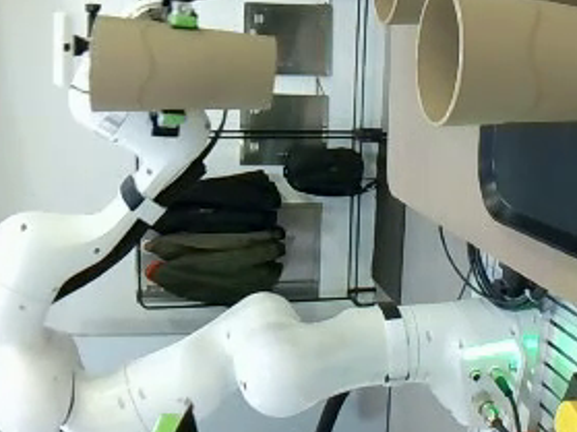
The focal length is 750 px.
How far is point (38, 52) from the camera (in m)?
4.007
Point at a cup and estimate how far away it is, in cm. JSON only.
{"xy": [499, 58], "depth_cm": 40.7}
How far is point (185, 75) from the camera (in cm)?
61.4
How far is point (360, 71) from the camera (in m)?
4.279
